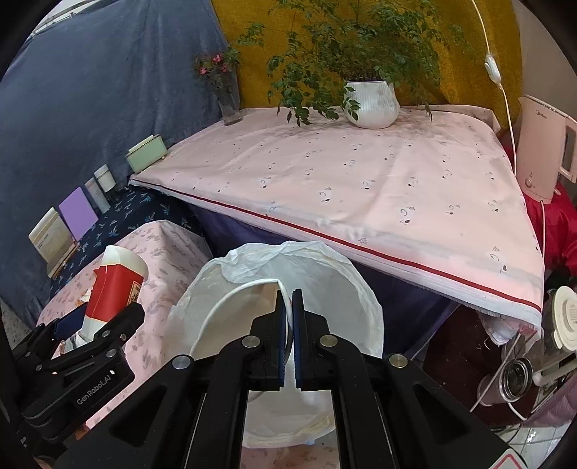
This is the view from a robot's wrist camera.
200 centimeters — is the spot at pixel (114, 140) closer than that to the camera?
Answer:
yes
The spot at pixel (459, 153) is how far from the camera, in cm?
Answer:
35.6
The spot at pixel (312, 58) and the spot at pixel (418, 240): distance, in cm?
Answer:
54.8
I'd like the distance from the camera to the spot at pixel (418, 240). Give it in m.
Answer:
0.228
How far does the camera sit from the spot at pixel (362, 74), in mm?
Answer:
475
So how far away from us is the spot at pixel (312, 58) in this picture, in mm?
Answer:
451
